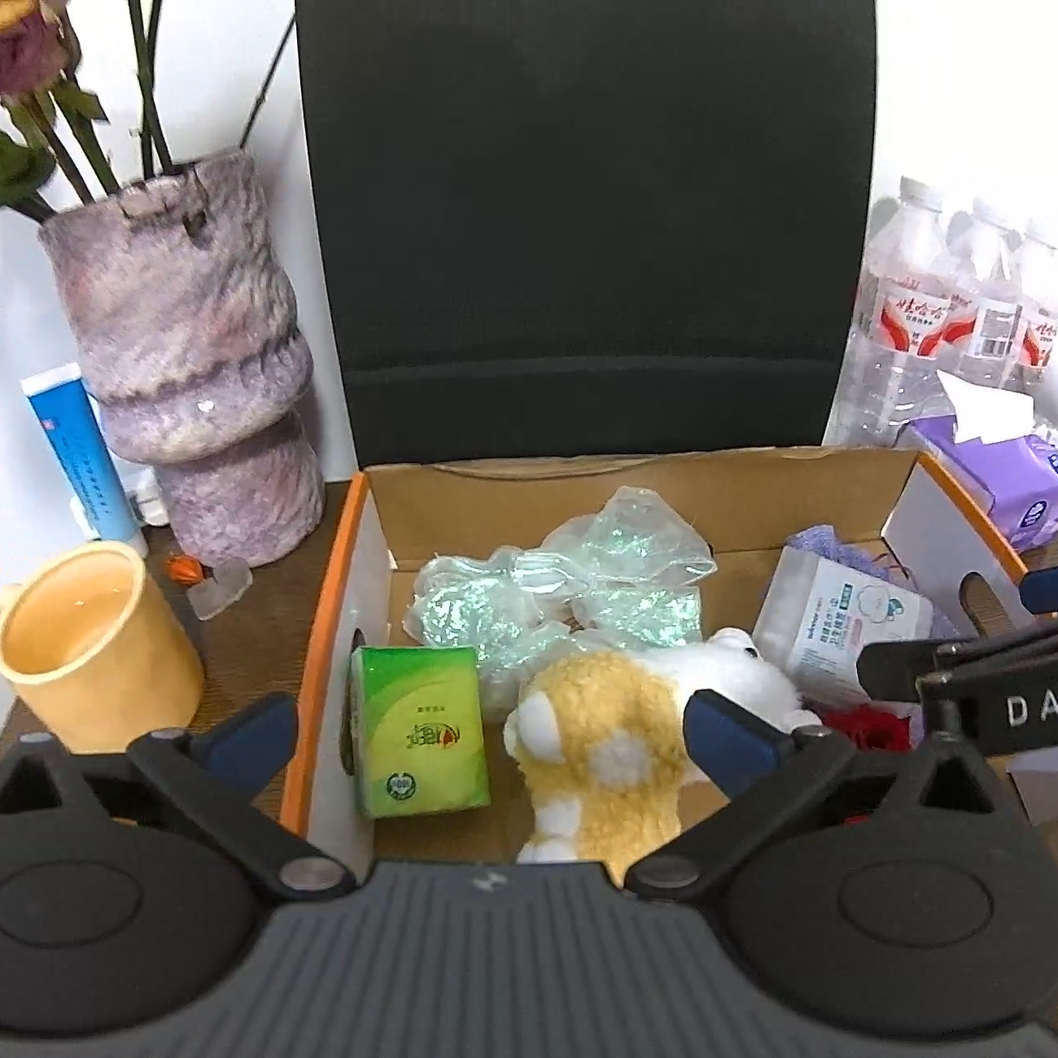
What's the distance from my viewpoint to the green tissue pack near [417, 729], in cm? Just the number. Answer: 22.9
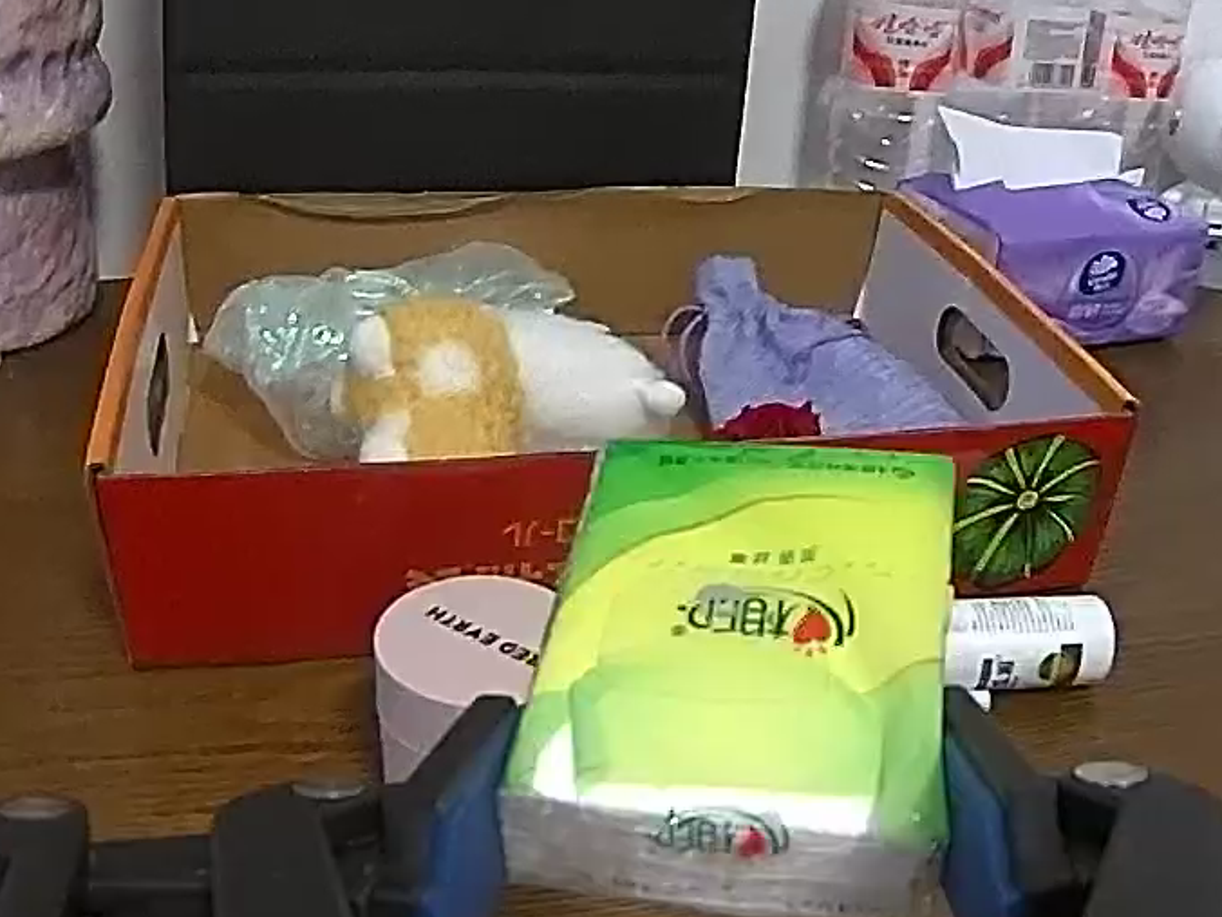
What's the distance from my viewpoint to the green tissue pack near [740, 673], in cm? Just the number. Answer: 14.5
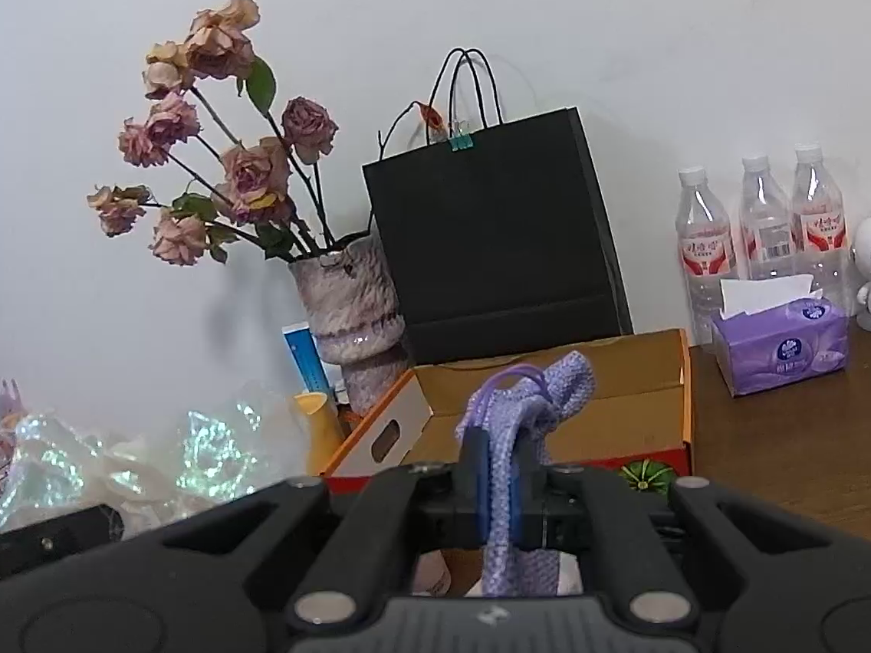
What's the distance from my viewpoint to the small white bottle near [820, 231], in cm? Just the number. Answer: 57.9
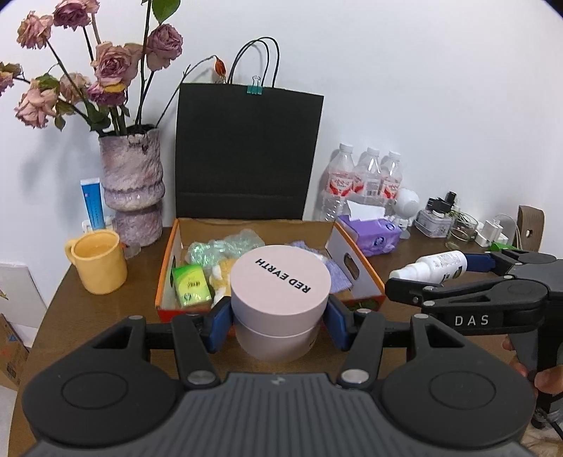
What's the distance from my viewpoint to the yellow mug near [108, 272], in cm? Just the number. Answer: 36.9
